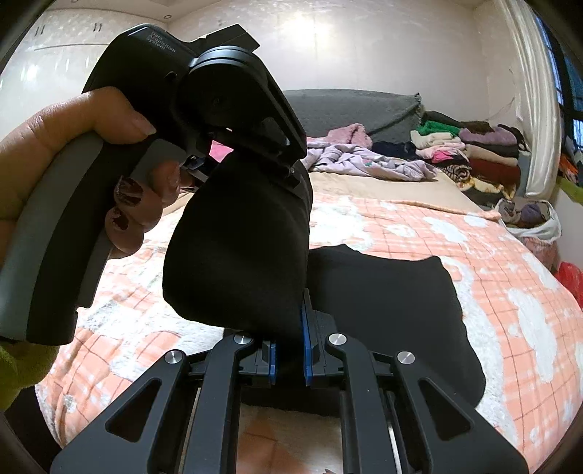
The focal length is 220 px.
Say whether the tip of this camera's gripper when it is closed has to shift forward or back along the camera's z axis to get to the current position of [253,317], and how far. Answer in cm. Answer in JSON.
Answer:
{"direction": "back", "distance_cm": 4.5}

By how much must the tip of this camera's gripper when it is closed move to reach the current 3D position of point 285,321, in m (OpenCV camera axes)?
(-0.003, -0.002, -0.041)

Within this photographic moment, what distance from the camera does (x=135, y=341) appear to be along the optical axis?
0.627 ft

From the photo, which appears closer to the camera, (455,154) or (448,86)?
(455,154)

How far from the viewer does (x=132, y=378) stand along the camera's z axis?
5.81 inches

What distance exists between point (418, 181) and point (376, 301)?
0.84 meters

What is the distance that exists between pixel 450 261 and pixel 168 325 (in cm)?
43.0

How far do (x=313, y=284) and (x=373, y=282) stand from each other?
0.08 m

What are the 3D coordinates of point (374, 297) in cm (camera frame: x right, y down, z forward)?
(9.9, 6.8, 24.1)

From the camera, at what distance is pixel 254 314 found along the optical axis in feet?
0.28

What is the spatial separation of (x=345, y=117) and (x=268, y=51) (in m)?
1.16

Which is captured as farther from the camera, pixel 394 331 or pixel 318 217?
pixel 318 217

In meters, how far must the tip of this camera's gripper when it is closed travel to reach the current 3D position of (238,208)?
0.06

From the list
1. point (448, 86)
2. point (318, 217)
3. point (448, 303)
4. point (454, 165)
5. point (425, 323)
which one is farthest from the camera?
point (448, 86)

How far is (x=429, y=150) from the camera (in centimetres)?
130.8

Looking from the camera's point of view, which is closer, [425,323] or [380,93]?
[425,323]

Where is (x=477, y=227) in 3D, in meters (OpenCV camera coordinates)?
(0.489, -0.031, 0.430)

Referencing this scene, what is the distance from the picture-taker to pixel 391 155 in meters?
1.53

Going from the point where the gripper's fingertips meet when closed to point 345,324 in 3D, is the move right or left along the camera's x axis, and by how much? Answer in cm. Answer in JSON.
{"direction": "right", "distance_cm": 5.5}

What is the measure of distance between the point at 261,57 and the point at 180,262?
2.59m

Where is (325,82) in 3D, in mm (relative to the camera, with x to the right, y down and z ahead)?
(344, -1536, 1787)

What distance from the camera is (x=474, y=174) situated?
1.15 m

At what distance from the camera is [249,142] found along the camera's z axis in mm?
109

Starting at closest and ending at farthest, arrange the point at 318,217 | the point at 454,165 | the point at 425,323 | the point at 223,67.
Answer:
the point at 223,67 < the point at 425,323 < the point at 318,217 < the point at 454,165

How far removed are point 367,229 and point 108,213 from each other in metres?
0.43

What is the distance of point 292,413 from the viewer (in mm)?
134

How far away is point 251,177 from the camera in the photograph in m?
0.12
